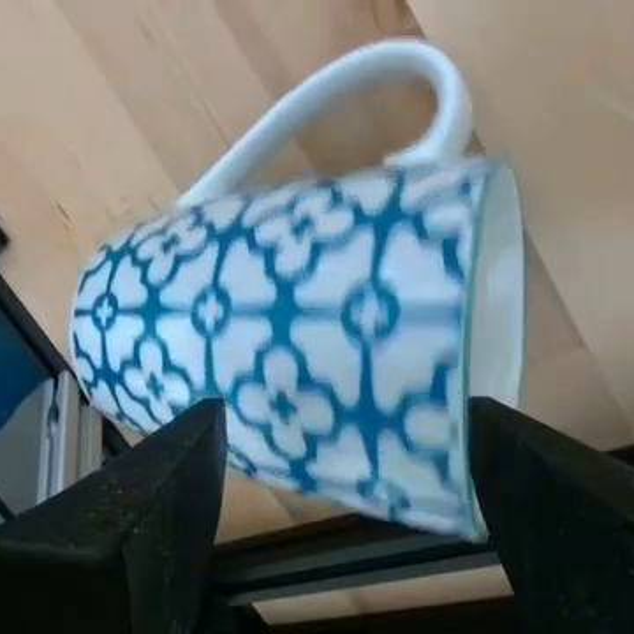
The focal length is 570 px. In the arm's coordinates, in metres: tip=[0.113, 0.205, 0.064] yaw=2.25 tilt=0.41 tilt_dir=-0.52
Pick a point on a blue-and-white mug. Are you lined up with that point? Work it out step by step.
Blue-and-white mug: pixel (312, 300)
Where the gripper would land: (353, 417)
Error right in the picture ≈ -0.011 m
Error up in the picture ≈ 0.019 m
Picture right, in the arm's axes = (cos(yaw), sin(yaw)) = (cos(2.25), sin(2.25)) = (-0.628, 0.778)
Picture up, in the arm's axes = (-sin(yaw), cos(yaw)) = (-0.778, -0.628)
Move = error right · picture right + error up · picture up = -0.011 · (-0.628, 0.778) + 0.019 · (-0.778, -0.628) = (-0.008, -0.020) m
New position = tip + move = (0.113, 0.205) + (-0.008, -0.020) = (0.105, 0.185) m
Distance to move = √((-0.008)² + (-0.020)²) = 0.022 m
Lined up (within 0.02 m)? 0.022 ≥ 0.02, so no
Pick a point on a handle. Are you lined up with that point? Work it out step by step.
Handle: pixel (395, 58)
Where the gripper would land: (353, 417)
Error right in the picture ≈ -0.013 m (measured in the arm's xy plane; from this camera angle, the point appears right of the landing spot)
Error up in the picture ≈ 0.057 m
Picture right, in the arm's axes = (cos(yaw), sin(yaw)) = (cos(2.25), sin(2.25)) = (-0.628, 0.778)
Picture up, in the arm's axes = (-sin(yaw), cos(yaw)) = (-0.778, -0.628)
Move = error right · picture right + error up · picture up = -0.013 · (-0.628, 0.778) + 0.057 · (-0.778, -0.628) = (-0.036, -0.046) m
New position = tip + move = (0.113, 0.205) + (-0.036, -0.046) = (0.077, 0.159) m
Distance to move = √((-0.036)² + (-0.046)²) = 0.058 m
Lined up (within 0.02 m)? 0.058 ≥ 0.02, so no
